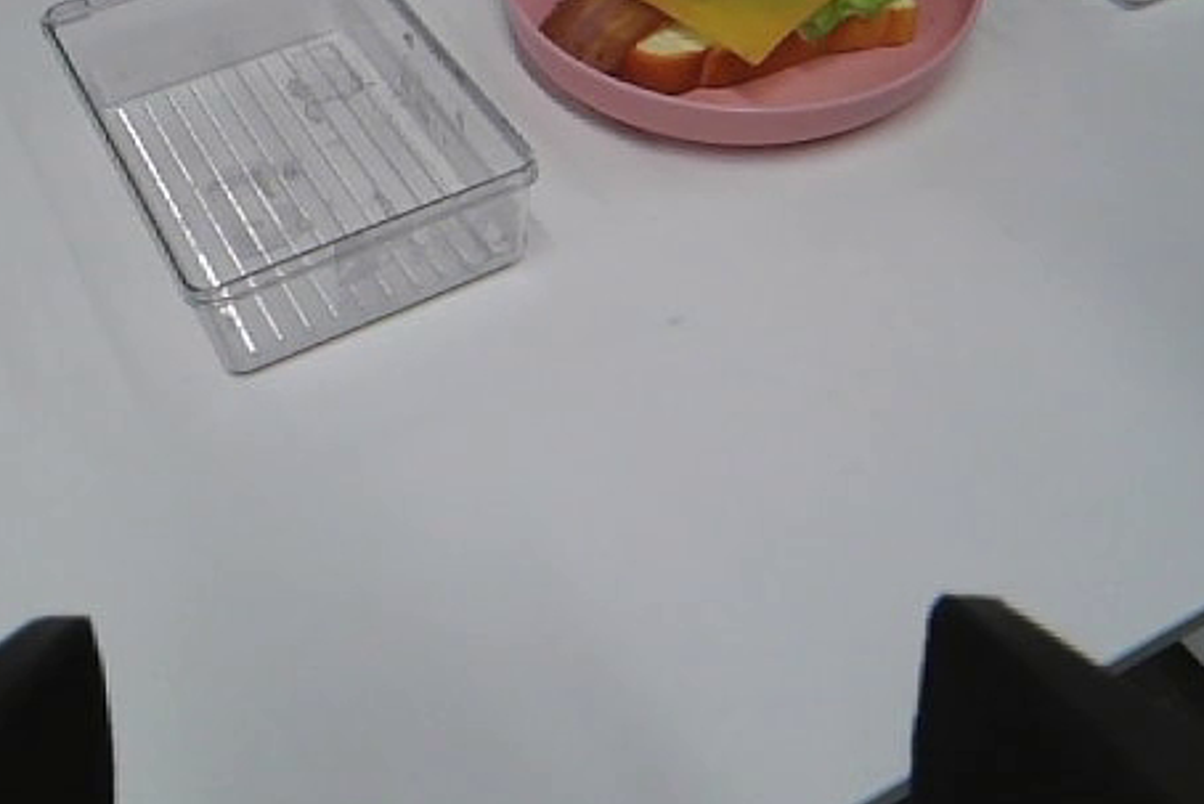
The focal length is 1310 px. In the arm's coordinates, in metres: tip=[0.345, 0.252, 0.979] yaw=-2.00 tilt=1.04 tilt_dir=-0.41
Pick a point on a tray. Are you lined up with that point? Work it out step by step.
Tray: at (324, 173)
Where the gripper would land if lowered straight down: below the image
Error right in the image ≈ -0.076 m
Error up in the image ≈ 0.345 m
Image right, in the arm's axes = (cos(yaw), sin(yaw)) = (cos(-2.00), sin(-2.00)) = (-0.416, -0.909)
Image up, in the arm's axes = (-sin(yaw), cos(yaw)) = (0.909, -0.416)
Move = error right × image right + error up × image up = -0.076 × (-0.416, -0.909) + 0.345 × (0.909, -0.416) = (0.345, -0.074) m
New position = tip + move = (0.345, 0.252) + (0.345, -0.074) = (0.690, 0.178) m
Length of the move = √(0.345² + (-0.074)²) = 0.353 m
Lined up (within 0.02 m)? 0.353 ≥ 0.02, so no
